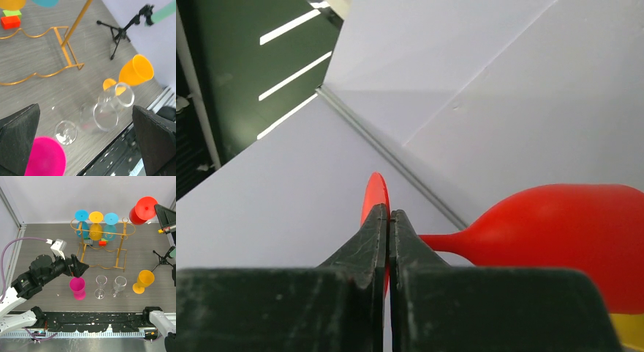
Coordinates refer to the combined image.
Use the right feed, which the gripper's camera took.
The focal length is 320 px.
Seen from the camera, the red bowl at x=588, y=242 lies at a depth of 16.8 centimetres.
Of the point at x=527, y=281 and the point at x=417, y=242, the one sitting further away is the point at x=417, y=242.
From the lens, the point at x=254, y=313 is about 3.0 centimetres away.
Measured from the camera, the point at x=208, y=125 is 242.7 centimetres away.
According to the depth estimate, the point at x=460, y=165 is 93.7 centimetres from the camera.
